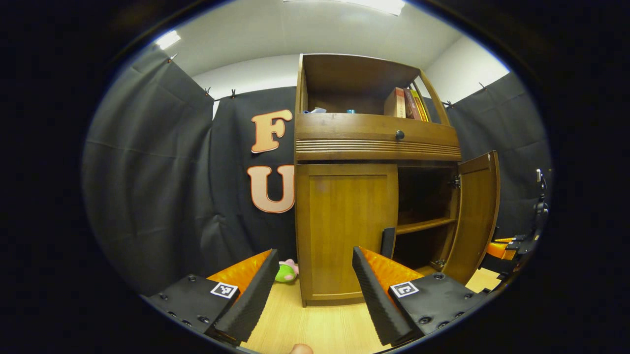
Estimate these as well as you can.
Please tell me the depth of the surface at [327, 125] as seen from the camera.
Roughly 32.4 cm

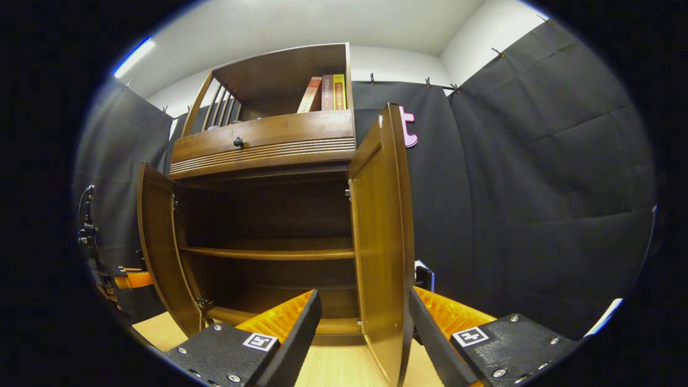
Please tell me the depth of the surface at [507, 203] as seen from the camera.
Roughly 69.0 cm

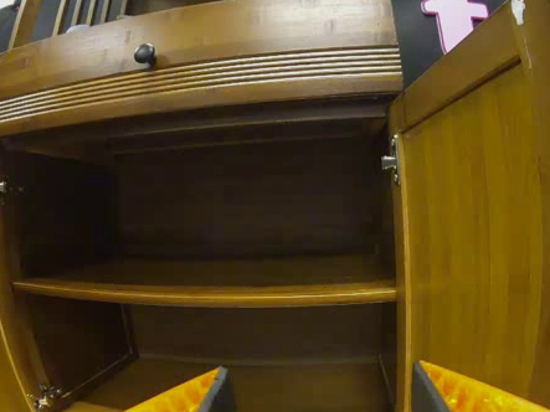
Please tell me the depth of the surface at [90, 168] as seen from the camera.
Roughly 81.7 cm

